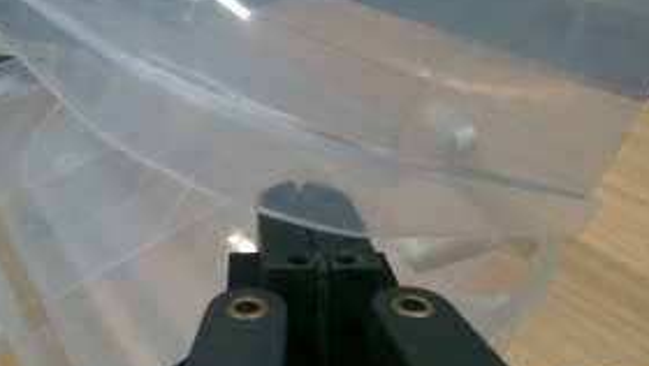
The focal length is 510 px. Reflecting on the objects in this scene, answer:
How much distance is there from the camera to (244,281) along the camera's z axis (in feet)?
0.279

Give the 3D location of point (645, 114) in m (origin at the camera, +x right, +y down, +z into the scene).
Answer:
(0.268, -0.058, 0.462)

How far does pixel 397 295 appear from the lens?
74 millimetres

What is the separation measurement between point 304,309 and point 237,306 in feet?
0.042

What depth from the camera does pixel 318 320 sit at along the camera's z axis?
80 mm

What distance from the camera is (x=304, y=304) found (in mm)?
80

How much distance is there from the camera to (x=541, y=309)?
0.301 meters

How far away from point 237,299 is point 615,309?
0.967 ft

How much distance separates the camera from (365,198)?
101 mm

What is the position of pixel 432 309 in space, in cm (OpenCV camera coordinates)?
(1.5, 1.7, 7.2)

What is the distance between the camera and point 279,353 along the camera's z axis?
0.199 ft

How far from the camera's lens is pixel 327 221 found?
0.094m

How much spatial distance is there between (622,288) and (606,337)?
0.041 m

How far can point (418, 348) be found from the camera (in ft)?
0.207

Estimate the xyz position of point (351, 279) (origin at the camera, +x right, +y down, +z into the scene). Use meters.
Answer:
(0.004, 0.015, 0.079)
